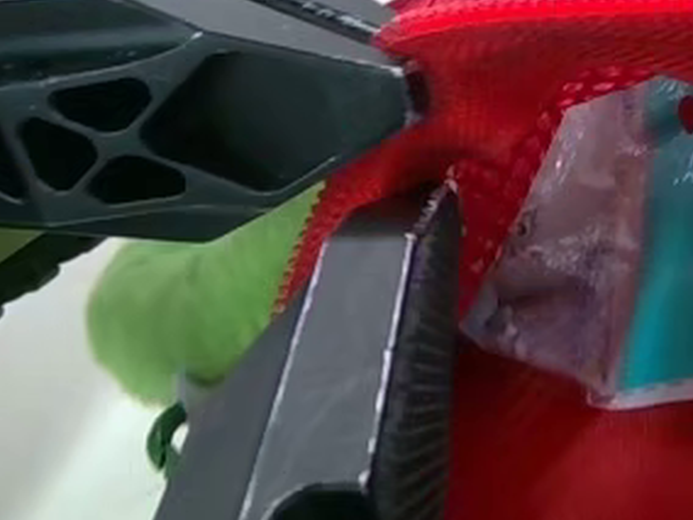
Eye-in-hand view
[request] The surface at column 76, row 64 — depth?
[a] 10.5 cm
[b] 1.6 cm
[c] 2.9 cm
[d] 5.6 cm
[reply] a
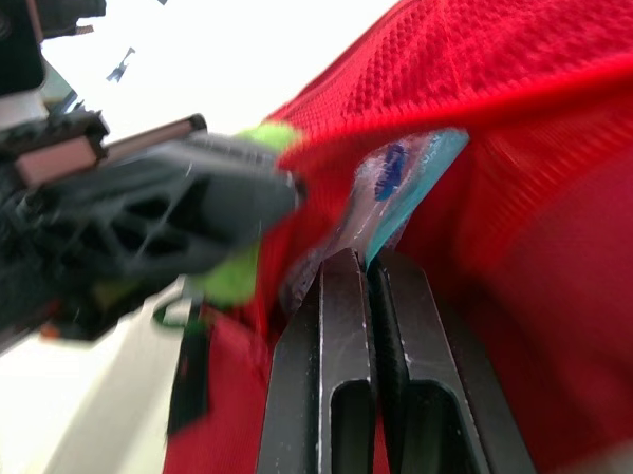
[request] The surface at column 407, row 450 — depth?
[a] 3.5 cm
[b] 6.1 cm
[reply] b
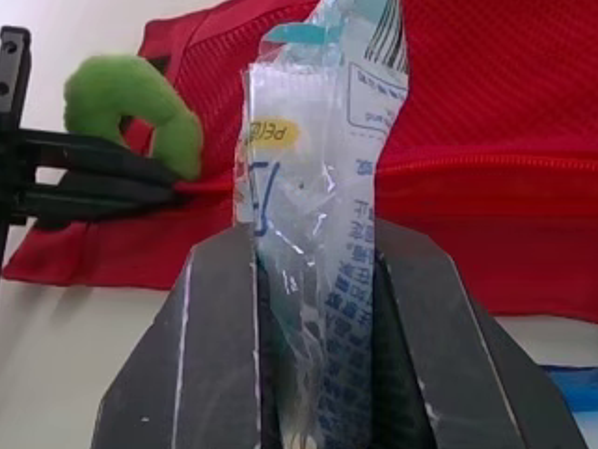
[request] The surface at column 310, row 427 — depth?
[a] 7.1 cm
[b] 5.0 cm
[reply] a
